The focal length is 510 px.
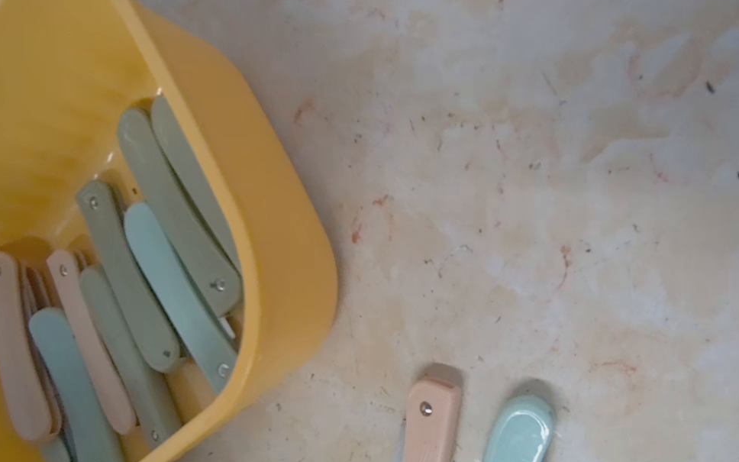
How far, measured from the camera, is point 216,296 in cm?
24.8

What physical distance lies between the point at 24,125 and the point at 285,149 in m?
0.11

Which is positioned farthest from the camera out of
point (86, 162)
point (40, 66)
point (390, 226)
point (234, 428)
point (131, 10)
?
point (86, 162)

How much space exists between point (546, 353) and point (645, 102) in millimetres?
86

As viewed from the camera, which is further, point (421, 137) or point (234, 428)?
point (234, 428)

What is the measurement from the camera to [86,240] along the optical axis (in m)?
0.31

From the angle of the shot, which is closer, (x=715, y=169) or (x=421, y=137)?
(x=715, y=169)

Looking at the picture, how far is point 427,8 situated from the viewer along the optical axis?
209 millimetres

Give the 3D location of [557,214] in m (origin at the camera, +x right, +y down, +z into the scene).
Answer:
(0.068, -0.005, 0.181)

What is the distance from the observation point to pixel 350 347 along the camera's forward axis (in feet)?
0.74

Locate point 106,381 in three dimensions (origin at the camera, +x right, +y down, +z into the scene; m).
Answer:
(-0.135, 0.076, 0.285)

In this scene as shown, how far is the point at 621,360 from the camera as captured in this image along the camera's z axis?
0.548ft

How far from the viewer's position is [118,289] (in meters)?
0.28

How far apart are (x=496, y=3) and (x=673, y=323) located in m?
0.12

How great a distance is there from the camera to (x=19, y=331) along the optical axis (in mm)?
299

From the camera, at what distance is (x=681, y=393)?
6.15 inches

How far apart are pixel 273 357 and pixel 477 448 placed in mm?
88

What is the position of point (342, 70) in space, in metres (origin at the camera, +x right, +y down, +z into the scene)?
(-0.009, -0.058, 0.228)

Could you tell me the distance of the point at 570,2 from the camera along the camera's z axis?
0.594 feet

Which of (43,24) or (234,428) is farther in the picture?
(234,428)

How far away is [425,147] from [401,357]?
3.14 inches

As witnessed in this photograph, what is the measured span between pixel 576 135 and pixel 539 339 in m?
0.07

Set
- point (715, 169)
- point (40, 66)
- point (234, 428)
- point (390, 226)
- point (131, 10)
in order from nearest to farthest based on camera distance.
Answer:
point (715, 169) < point (131, 10) < point (390, 226) < point (40, 66) < point (234, 428)
